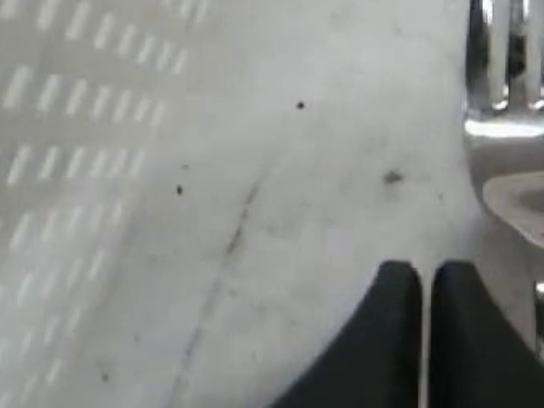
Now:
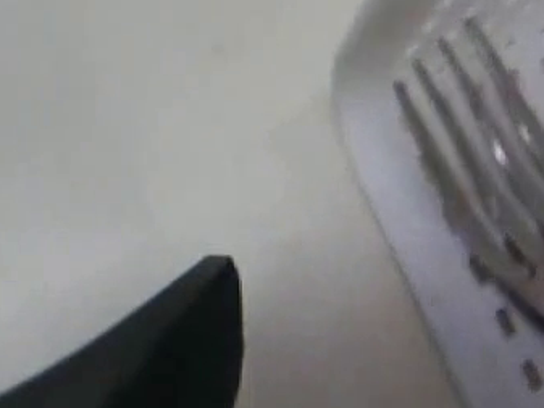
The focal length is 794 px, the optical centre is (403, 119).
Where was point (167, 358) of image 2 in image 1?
on the gripper
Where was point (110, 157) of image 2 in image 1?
out of view
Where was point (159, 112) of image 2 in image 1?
out of view
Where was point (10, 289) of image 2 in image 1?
out of view
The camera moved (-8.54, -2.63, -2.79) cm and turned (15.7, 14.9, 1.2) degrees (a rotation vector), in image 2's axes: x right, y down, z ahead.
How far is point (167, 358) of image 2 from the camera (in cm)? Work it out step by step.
Match in image 1: it moves with the camera, so can't triangulate
Estimated depth ~ 8.8 cm
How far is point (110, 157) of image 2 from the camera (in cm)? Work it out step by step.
Match in image 1: out of view, so can't triangulate
Estimated depth ~ 15.2 cm
